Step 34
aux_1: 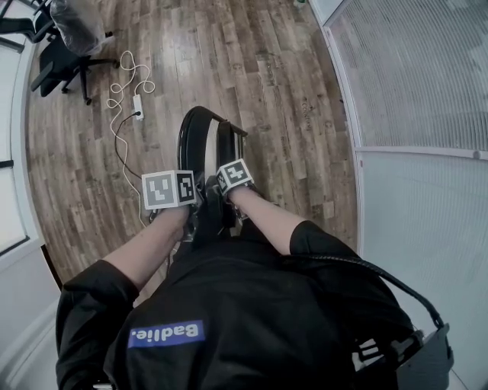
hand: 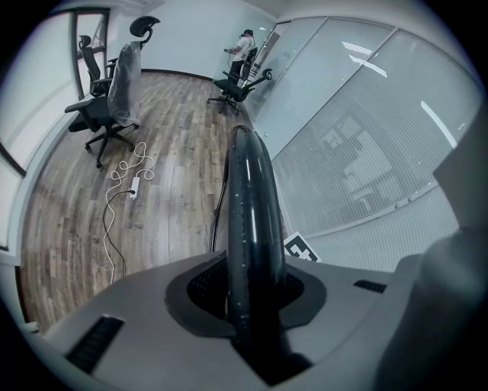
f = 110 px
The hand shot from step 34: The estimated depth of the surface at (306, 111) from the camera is 109 cm.
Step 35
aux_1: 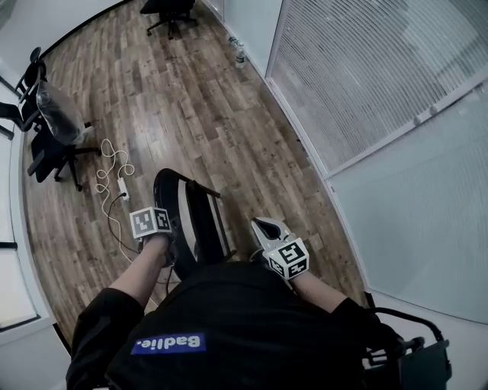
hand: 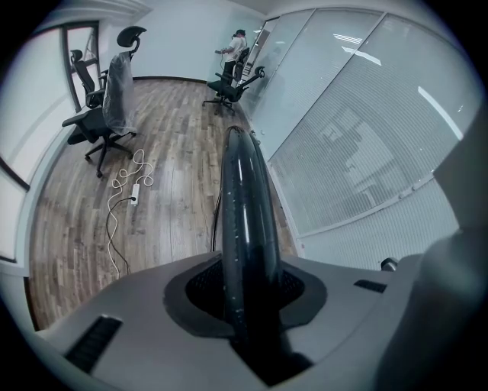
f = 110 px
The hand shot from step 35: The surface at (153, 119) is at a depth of 130 cm.
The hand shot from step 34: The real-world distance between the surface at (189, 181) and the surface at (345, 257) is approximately 162 cm.
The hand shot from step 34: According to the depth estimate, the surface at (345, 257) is 73 cm from the camera.
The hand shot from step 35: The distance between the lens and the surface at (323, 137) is 91 cm.
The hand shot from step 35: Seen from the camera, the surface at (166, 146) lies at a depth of 120 cm.
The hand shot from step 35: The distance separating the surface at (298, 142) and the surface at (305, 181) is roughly 47 cm.
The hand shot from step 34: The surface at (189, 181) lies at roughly 110 cm from the camera.
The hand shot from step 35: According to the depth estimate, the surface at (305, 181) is 115 cm from the camera.
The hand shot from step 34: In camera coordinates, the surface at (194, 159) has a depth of 123 cm.
